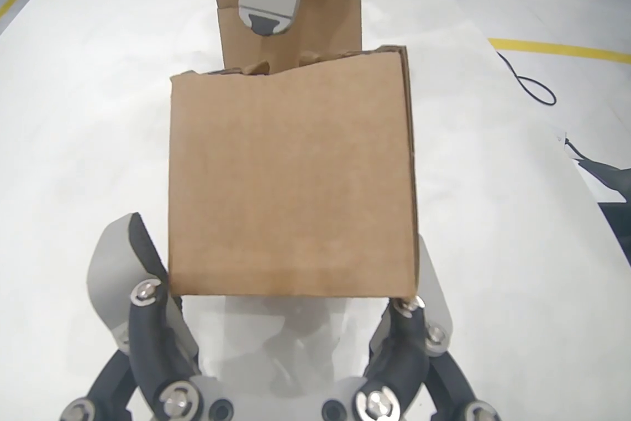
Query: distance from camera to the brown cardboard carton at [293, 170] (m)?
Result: The depth is 0.088 meters.
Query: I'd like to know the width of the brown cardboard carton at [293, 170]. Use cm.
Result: roughly 8.3 centimeters
